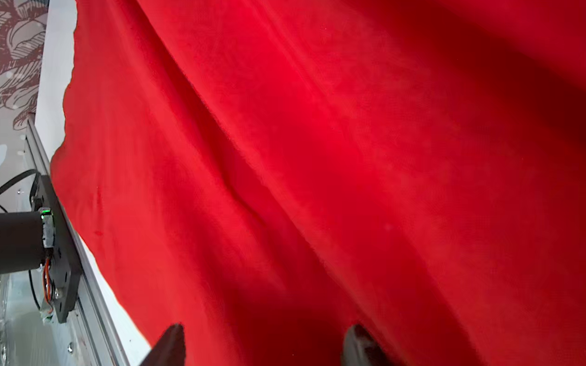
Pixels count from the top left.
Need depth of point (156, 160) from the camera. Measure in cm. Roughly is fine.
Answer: Around 15 cm
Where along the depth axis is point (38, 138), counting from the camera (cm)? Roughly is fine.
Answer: Around 47 cm
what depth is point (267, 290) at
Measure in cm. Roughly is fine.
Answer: Around 12 cm
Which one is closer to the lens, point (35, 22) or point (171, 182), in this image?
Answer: Point (171, 182)
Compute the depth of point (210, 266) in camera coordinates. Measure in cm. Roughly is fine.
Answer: Around 13 cm
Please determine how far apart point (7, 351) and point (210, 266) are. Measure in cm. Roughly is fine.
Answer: Around 76 cm
